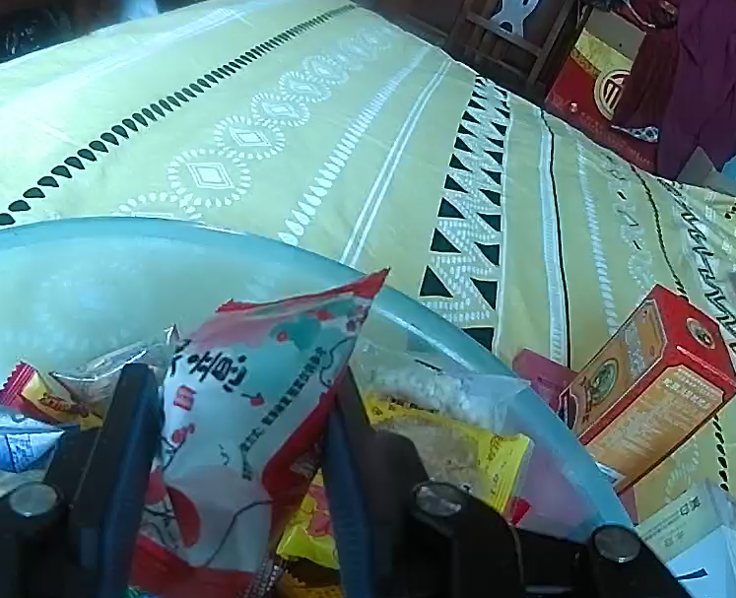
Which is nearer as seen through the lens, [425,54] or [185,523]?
[185,523]

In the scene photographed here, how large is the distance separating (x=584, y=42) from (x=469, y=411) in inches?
65.55

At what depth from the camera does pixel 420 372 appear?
10.57 inches

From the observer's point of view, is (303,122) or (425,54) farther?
(425,54)

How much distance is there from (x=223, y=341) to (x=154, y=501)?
32mm

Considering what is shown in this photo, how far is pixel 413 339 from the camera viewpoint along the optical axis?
0.968 ft

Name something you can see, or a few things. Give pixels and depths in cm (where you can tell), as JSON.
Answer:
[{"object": "yellow patterned bedspread", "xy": [237, 125], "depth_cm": 59.0}, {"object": "white box", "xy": [720, 561]}]

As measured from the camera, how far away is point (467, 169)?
77.8cm

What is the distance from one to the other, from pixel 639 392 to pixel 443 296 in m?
0.214

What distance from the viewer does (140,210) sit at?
1.421 feet

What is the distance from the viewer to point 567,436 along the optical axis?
0.282 metres

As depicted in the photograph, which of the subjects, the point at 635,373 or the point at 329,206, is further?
the point at 329,206

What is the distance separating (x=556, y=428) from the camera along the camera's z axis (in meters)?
0.282

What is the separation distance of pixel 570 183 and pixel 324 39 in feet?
1.530

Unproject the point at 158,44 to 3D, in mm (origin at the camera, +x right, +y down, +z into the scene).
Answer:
(-240, -302, 641)

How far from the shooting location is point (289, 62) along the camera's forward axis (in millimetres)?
787

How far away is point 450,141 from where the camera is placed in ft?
2.718

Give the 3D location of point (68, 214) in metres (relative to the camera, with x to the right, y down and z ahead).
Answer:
(-0.210, -0.059, 0.388)
